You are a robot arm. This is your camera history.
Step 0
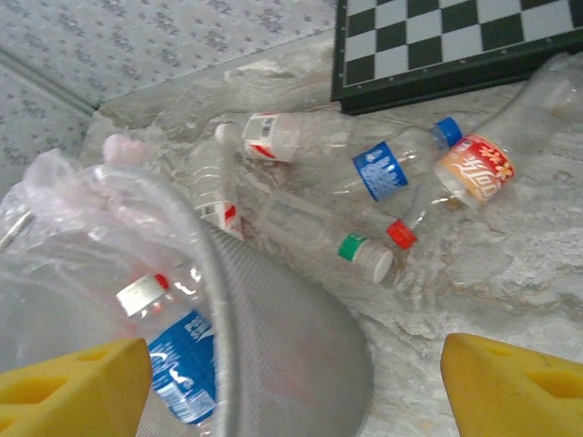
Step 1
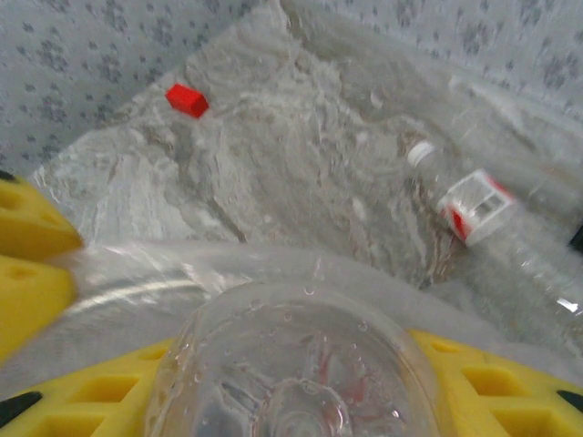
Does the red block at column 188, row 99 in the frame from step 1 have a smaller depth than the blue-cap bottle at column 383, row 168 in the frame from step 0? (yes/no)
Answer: No.
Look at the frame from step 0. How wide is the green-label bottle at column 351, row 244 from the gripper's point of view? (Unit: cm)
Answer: 5.4
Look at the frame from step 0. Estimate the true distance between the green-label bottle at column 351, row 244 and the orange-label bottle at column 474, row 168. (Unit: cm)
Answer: 13.9
